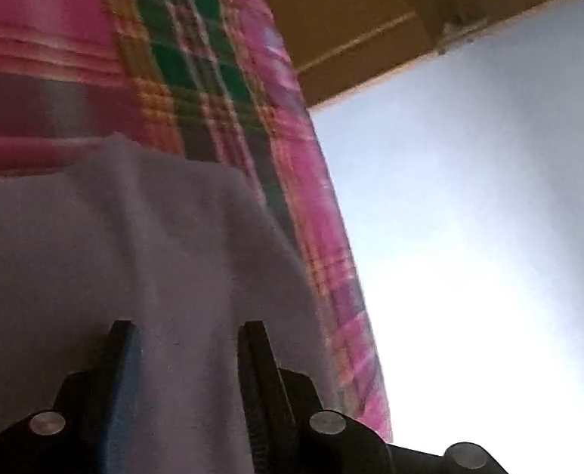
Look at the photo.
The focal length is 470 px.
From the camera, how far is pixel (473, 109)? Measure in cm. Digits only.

135.6

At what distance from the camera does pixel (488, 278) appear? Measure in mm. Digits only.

1383

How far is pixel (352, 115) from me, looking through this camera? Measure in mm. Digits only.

1580

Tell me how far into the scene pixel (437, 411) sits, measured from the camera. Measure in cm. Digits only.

145.6

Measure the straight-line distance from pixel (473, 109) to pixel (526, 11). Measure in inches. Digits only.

14.5

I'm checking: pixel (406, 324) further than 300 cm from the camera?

No

